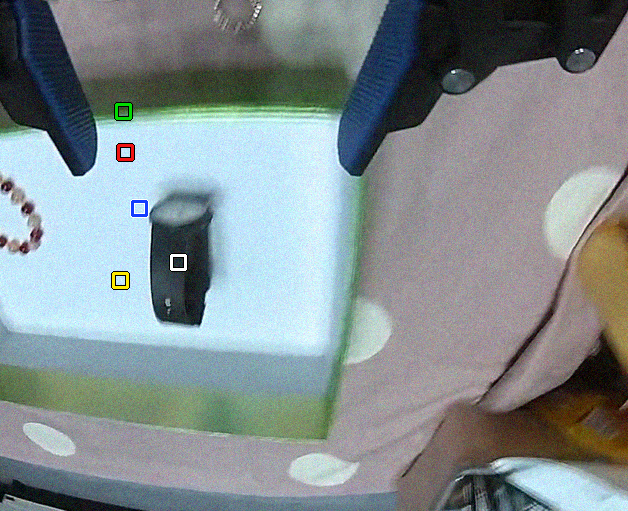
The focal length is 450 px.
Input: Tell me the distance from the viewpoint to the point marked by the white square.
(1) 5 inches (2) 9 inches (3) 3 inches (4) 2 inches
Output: (2)
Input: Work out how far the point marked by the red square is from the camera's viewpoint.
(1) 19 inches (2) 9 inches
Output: (2)
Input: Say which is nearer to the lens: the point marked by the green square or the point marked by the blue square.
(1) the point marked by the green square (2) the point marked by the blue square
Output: (1)
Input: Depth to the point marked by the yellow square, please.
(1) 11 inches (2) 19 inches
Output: (1)
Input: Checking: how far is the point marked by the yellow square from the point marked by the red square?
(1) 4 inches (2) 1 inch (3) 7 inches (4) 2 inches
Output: (1)
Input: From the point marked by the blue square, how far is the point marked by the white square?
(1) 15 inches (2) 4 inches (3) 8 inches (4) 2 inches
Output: (4)
